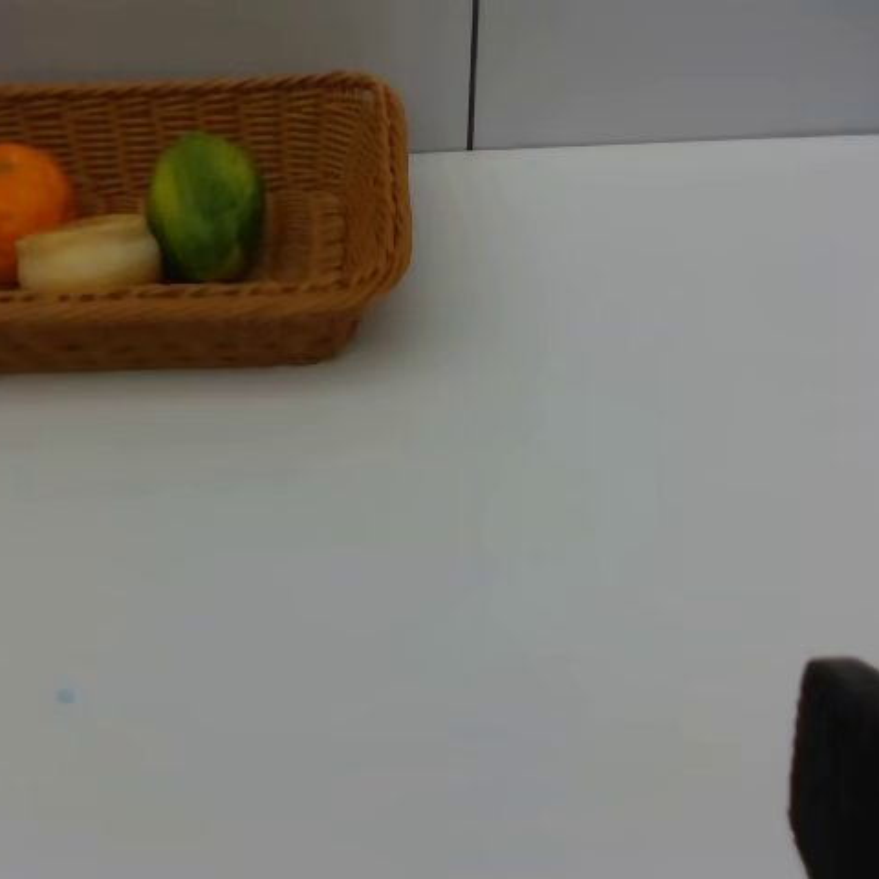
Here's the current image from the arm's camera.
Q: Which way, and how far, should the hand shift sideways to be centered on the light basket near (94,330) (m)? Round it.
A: Left: 0.11 m.
